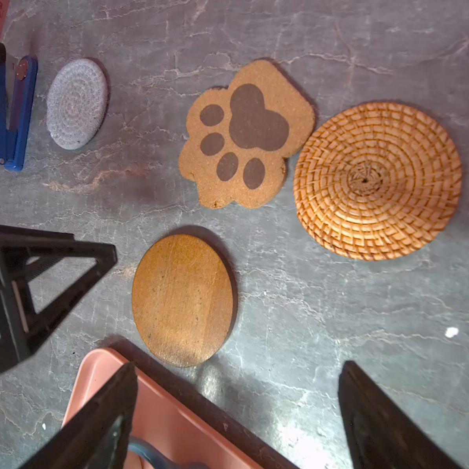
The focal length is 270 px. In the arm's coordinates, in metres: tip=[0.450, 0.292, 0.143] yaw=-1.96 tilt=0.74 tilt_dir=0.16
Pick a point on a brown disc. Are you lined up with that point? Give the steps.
Brown disc: pixel (182, 292)
Spot straight below the gripper: (299, 319)
Gap right in the picture ≈ -0.102 m
Gap up in the picture ≈ 0.019 m
Picture right, in the arm's axes = (cos(yaw), sin(yaw)) = (cos(-1.96), sin(-1.96)) = (-0.379, -0.925)
Picture up, in the arm's axes = (-sin(yaw), cos(yaw)) = (0.925, -0.379)
Move = gap right × picture right + gap up × picture up = -0.102 × (-0.379, -0.925) + 0.019 × (0.925, -0.379) = (0.056, 0.087) m
Target = tip + move = (0.450, 0.292) + (0.056, 0.087) = (0.506, 0.379) m
Distance to move = √(0.056² + 0.087²) = 0.103 m
Lined up (within 0.02 m)? 0.103 ≥ 0.02, so no
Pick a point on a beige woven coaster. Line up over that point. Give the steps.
Beige woven coaster: pixel (378, 165)
Spot straight below the gripper: (299, 319)
Gap right in the picture ≈ 0.061 m
Gap up in the picture ≈ 0.104 m
Picture right, in the arm's axes = (cos(yaw), sin(yaw)) = (cos(-1.96), sin(-1.96)) = (-0.379, -0.925)
Picture up, in the arm's axes = (-sin(yaw), cos(yaw)) = (0.925, -0.379)
Move = gap right × picture right + gap up × picture up = 0.061 × (-0.379, -0.925) + 0.104 × (0.925, -0.379) = (0.073, -0.096) m
Target = tip + move = (0.450, 0.292) + (0.073, -0.096) = (0.523, 0.196) m
Distance to move = √(0.073² + (-0.096)²) = 0.121 m
Lined up already (within 0.02 m)? 0.121 ≥ 0.02, so no
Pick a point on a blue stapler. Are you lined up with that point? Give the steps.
Blue stapler: pixel (4, 143)
Spot straight below the gripper: (299, 319)
Gap right in the picture ≈ -0.373 m
Gap up in the picture ≈ 0.196 m
Picture right, in the arm's axes = (cos(yaw), sin(yaw)) = (cos(-1.96), sin(-1.96)) = (-0.379, -0.925)
Picture up, in the arm's axes = (-sin(yaw), cos(yaw)) = (0.925, -0.379)
Move = gap right × picture right + gap up × picture up = -0.373 × (-0.379, -0.925) + 0.196 × (0.925, -0.379) = (0.323, 0.271) m
Target = tip + move = (0.450, 0.292) + (0.323, 0.271) = (0.773, 0.563) m
Distance to move = √(0.323² + 0.271²) = 0.422 m
Lined up (within 0.02 m)? 0.422 ≥ 0.02, so no
